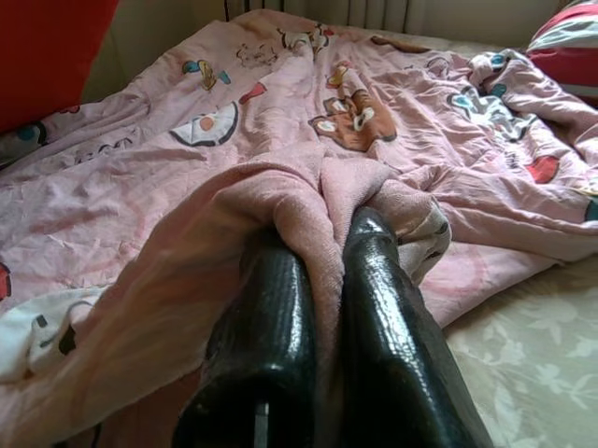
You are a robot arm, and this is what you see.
<question>How far is the point at (83, 205) from me, looking through this camera?</question>
<answer>It's about 51.3 centimeters away.</answer>
<question>Order the point at (36, 365) and the point at (329, 28) by distance to the camera: which is closest?</question>
<answer>The point at (36, 365).</answer>
<question>From where the camera sits, does the point at (267, 177) lie nearer than the point at (514, 236)? True or false?</question>
<answer>True</answer>
<question>Looking at this photo, what's the depth of the point at (171, 105)?</question>
<answer>Somewhere near 73.2 centimeters.</answer>
<question>How far off is the point at (529, 88) from whoever took this picture?</question>
<answer>Roughly 77.5 centimeters from the viewpoint.</answer>
